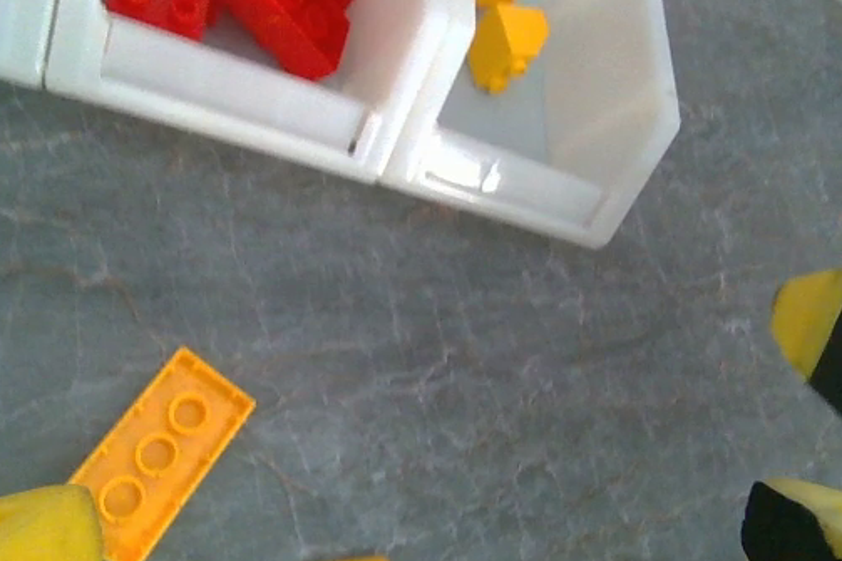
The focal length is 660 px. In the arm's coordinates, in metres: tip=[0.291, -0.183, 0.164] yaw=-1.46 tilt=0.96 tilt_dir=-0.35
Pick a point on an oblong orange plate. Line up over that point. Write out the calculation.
Oblong orange plate: at (161, 456)
Spot straight below the gripper: (177, 525)
Offset right in the picture ≈ -0.010 m
Offset up in the picture ≈ 0.020 m
Picture right, in the arm's axes = (cos(yaw), sin(yaw)) = (cos(-1.46), sin(-1.46)) = (0.111, -0.994)
Picture up, in the arm's axes = (-sin(yaw), cos(yaw)) = (0.994, 0.111)
Move = offset right × picture right + offset up × picture up = -0.010 × (0.111, -0.994) + 0.020 × (0.994, 0.111) = (0.019, 0.012) m
New position = tip + move = (0.291, -0.183) + (0.019, 0.012) = (0.310, -0.171) m
Distance to move = √(0.019² + 0.012²) = 0.022 m
Lined up before moving (within 0.02 m)? 0.022 ≥ 0.02, so no
